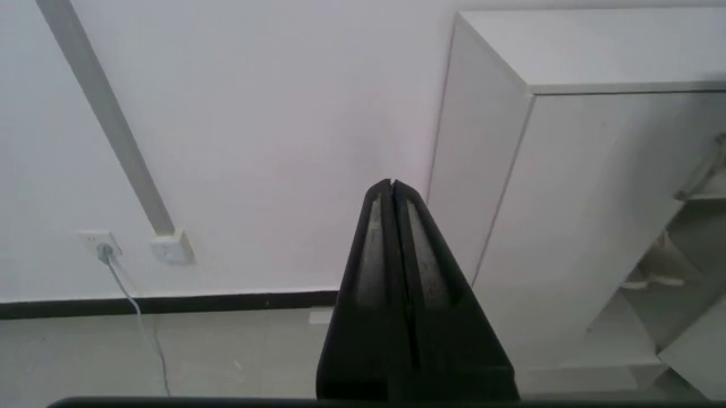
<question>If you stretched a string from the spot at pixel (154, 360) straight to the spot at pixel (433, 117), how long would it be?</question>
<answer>103.8 centimetres.</answer>
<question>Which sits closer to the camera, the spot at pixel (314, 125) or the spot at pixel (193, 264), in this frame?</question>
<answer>The spot at pixel (314, 125).</answer>
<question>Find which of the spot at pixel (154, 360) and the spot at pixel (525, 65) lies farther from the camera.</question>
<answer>The spot at pixel (154, 360).</answer>
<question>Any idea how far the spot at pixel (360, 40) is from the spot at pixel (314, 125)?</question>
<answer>19.4 centimetres.</answer>
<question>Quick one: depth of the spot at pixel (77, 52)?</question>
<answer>65.0 centimetres.</answer>
